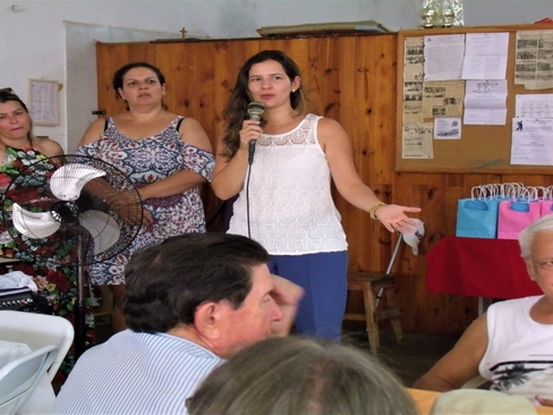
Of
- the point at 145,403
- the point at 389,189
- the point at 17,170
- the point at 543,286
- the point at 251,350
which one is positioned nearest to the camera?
the point at 251,350

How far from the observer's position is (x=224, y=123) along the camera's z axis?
3.02 metres

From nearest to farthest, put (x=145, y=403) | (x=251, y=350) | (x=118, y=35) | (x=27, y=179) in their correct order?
(x=251, y=350)
(x=145, y=403)
(x=27, y=179)
(x=118, y=35)

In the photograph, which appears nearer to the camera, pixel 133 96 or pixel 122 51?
pixel 133 96

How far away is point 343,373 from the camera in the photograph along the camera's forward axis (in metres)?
0.90

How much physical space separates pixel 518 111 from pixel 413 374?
62.4 inches

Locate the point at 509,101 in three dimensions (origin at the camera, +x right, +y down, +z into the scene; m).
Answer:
(1.30, -0.59, 4.63)

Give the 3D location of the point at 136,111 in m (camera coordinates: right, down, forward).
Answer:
(-0.61, -0.42, 3.54)

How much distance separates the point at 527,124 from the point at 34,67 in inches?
126

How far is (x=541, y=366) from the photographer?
2046 mm

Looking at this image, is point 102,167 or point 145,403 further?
point 102,167

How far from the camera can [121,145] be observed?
348 cm

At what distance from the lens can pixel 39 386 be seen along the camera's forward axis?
235 centimetres

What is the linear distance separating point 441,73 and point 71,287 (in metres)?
2.48

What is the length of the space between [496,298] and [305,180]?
76.0 inches

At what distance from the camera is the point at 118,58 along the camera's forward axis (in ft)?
17.9

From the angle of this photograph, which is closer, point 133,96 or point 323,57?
point 133,96

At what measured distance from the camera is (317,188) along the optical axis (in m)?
2.84

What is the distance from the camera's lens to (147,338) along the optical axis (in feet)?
4.48

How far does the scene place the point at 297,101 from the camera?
2968mm

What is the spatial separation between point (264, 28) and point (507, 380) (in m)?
3.44

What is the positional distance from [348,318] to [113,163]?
1.96 meters

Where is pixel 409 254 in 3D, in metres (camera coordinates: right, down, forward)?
(0.80, 0.28, 4.96)
